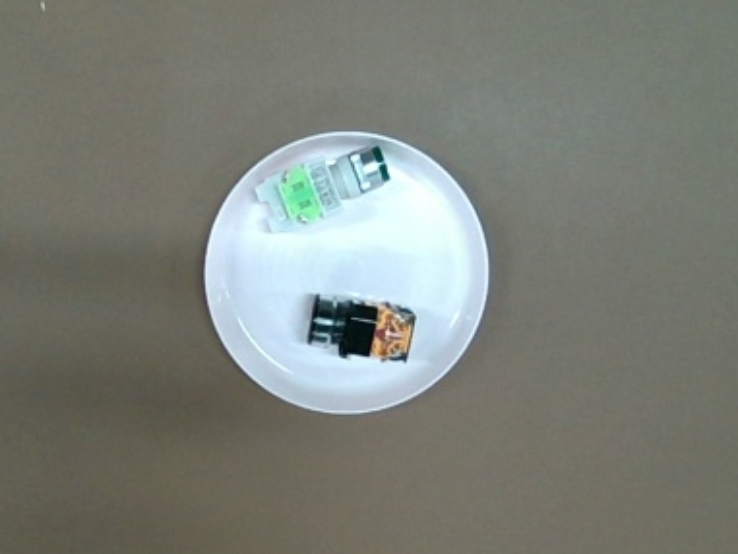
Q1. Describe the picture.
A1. A round white plate on a plain brown surface holds two small switch-like parts, one pale with a green section and one black with an orange section.

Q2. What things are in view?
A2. Two switch-like parts, a plate, a brown surface

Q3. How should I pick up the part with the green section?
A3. Grip it gently across its narrow body

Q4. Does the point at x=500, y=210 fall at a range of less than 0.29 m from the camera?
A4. no

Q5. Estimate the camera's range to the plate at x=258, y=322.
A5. 0.505 m

